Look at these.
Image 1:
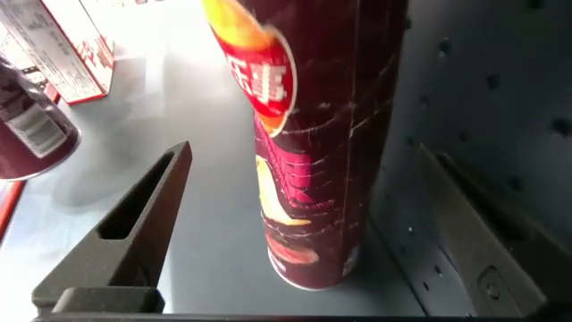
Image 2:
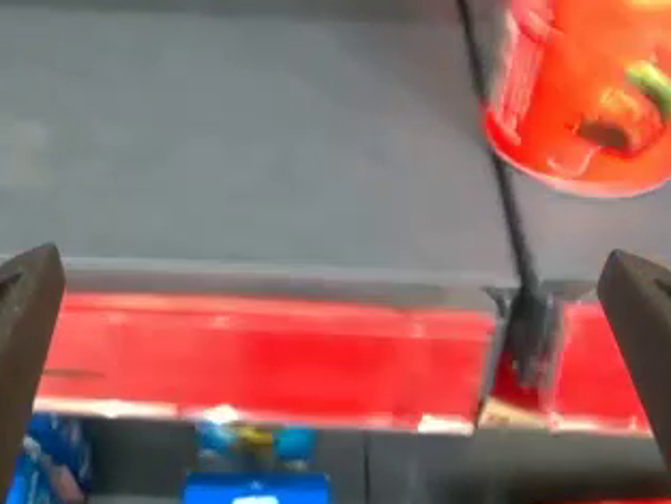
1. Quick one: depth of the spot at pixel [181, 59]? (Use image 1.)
About 41.0 cm.
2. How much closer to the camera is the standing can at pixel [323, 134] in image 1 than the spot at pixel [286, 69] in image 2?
16.4 cm.
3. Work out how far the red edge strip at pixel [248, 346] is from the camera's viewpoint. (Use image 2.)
About 19.3 cm.
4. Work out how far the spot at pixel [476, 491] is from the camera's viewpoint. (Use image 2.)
About 58.4 cm.
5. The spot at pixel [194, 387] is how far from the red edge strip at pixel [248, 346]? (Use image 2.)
About 2.2 cm.
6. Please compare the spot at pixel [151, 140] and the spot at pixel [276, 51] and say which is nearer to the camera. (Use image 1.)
The spot at pixel [276, 51].
